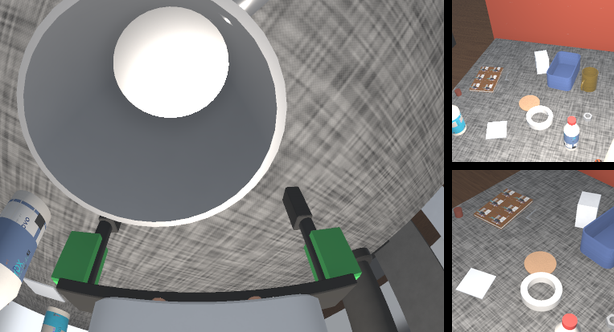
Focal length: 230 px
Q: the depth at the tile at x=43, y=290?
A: 0.341 m.
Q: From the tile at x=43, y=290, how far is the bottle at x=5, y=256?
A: 0.337 m.
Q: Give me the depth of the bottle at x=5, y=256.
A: 0.131 m.
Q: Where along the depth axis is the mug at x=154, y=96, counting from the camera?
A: 0.151 m.
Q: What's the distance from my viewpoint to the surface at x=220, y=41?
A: 0.134 m.
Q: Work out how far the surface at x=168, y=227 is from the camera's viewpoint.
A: 0.239 m.
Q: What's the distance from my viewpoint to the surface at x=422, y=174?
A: 0.248 m.
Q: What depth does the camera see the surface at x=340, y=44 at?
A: 0.144 m.
